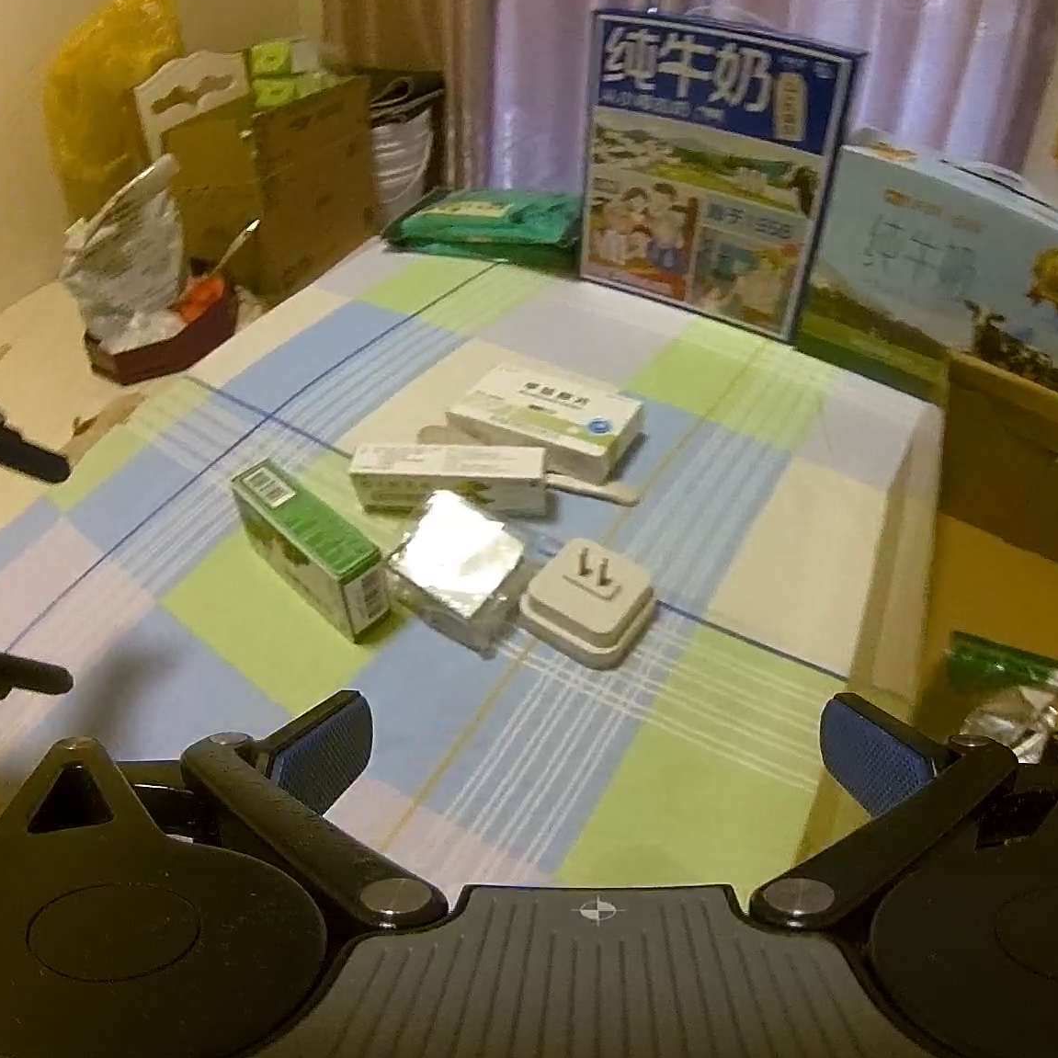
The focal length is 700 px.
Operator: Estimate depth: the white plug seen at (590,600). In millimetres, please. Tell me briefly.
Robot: The white plug seen at (590,600) lies at roughly 372mm from the camera.
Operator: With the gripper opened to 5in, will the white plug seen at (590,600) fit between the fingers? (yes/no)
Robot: yes
